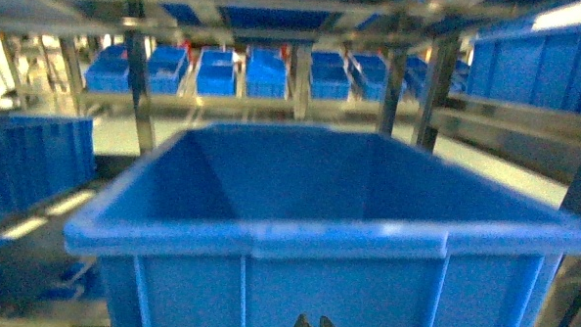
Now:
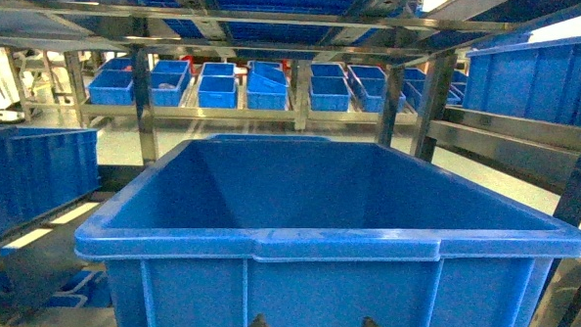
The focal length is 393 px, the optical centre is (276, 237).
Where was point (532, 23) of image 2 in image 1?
[539, 9]
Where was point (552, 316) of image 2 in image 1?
[556, 309]
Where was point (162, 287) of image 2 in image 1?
[157, 283]
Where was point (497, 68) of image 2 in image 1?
[501, 55]
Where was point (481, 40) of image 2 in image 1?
[486, 27]
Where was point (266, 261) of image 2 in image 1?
[265, 258]
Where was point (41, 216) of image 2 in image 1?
[37, 207]
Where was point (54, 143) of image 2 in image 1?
[48, 132]
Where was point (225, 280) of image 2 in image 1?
[222, 277]
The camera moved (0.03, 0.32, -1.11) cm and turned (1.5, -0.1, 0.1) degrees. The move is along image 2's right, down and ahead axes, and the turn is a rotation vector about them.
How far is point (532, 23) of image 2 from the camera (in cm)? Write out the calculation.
Match in image 1: (539, 9)
Lens distortion: small
Without the rotation = (539, 9) rotated by (-1.5, 0.1, -0.1) degrees = (536, 22)
Shift in x = 536 - 532 = 4 px, too small to triangulate
Depth ≈ 53.8 cm
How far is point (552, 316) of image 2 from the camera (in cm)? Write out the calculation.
Match in image 1: (556, 309)
Lens distortion: small
Without the rotation = (556, 309) rotated by (-1.5, 0.1, -0.1) degrees = (559, 319)
Shift in x = 559 - 552 = 7 px, too small to triangulate
Depth ≈ 52.2 cm
